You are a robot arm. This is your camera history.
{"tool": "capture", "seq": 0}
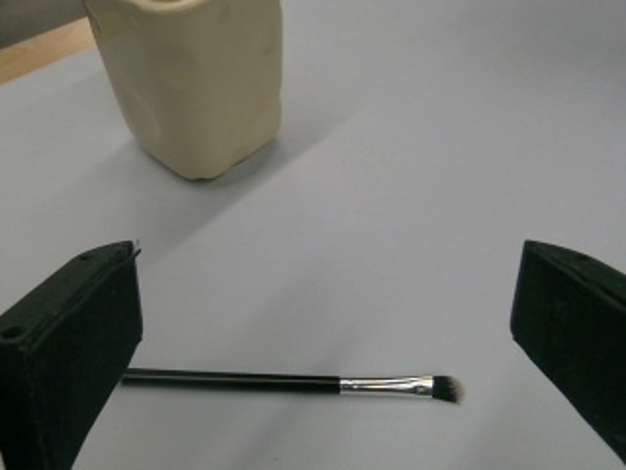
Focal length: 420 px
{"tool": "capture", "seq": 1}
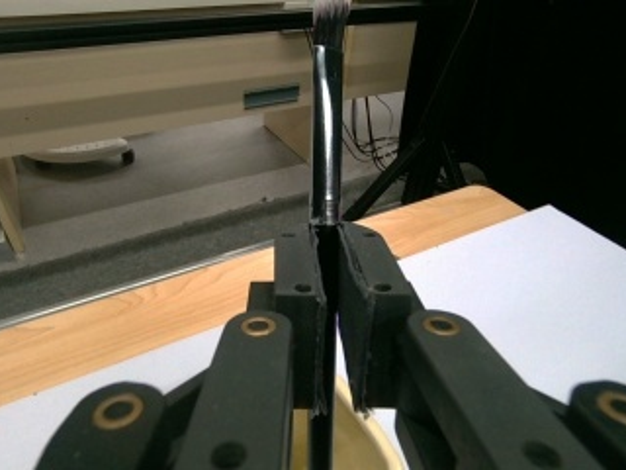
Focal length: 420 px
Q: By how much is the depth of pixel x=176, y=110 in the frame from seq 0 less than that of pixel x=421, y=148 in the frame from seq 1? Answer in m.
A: 1.236 meters
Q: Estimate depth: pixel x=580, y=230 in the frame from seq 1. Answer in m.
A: 0.523 meters
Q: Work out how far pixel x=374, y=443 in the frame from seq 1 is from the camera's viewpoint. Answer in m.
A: 0.195 meters
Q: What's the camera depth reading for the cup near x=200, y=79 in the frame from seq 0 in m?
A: 0.198 meters
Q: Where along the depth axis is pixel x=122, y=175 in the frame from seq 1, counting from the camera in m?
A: 1.686 meters
